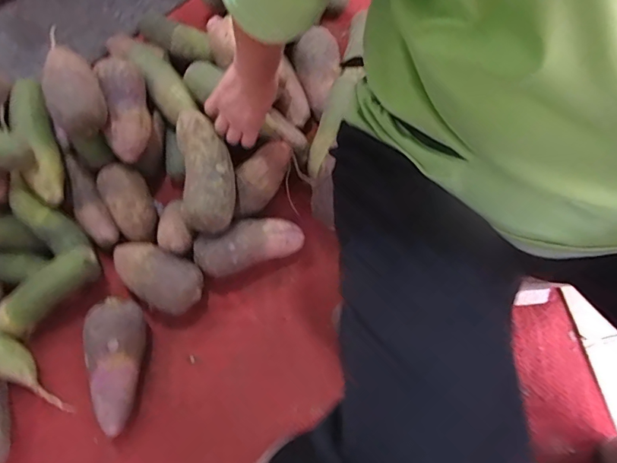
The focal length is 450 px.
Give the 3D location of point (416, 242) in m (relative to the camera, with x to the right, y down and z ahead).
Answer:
(0.090, 0.010, 0.375)

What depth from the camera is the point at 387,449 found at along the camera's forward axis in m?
0.313

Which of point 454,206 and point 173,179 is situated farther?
point 173,179

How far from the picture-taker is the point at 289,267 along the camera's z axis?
718 millimetres

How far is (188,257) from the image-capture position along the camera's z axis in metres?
0.674

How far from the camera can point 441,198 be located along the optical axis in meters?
0.373

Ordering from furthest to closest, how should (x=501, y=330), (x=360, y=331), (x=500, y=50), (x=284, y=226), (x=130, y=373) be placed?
(x=284, y=226) → (x=130, y=373) → (x=360, y=331) → (x=501, y=330) → (x=500, y=50)

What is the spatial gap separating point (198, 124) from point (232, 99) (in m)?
0.091

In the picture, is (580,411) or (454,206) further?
(580,411)

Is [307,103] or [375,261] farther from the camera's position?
[307,103]

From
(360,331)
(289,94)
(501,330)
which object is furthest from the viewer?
(289,94)

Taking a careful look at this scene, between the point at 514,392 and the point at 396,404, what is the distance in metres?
0.083

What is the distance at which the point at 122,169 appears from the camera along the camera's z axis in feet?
2.276

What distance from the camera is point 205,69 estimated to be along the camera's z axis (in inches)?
28.73

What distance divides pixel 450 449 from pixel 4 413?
62.0 cm

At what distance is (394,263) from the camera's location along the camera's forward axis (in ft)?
1.235

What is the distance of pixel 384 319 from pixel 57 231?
557 millimetres

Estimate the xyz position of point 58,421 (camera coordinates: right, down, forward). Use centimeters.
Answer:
(-36.5, 27.8, 62.8)

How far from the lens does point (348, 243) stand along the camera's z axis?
1.278 feet

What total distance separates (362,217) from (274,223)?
0.311m

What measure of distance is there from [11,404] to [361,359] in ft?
1.857

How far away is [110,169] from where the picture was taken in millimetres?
690

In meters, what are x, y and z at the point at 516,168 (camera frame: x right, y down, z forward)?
(0.127, -0.038, 0.280)
